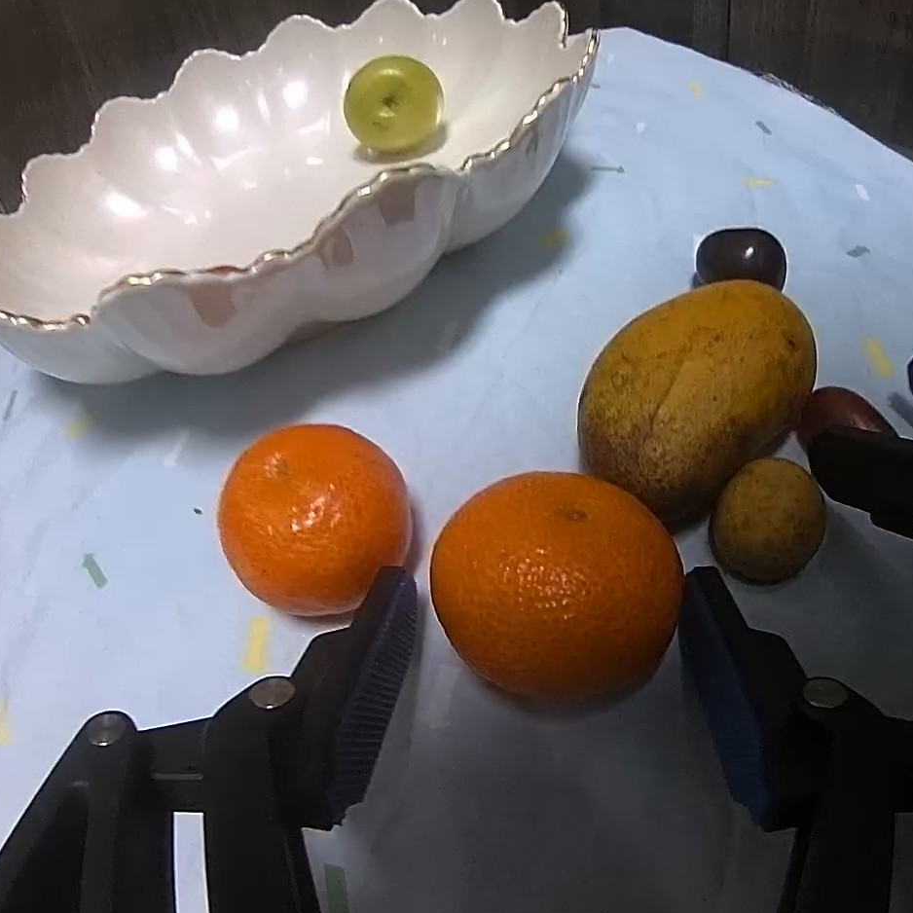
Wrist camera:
> gripper aperture needed for the large orange mandarin at 556,583 (cm)? Tell me briefly.
My estimate is 4.4 cm.
> which one closer to camera, the light blue cloth or the white scalloped bowl? Tell me briefly.
The light blue cloth is nearer the lens.
> I want to know how far the dark cherry at 729,254 is from the camera. (Unit: cm) Tell me briefly.
17.2 cm or so.
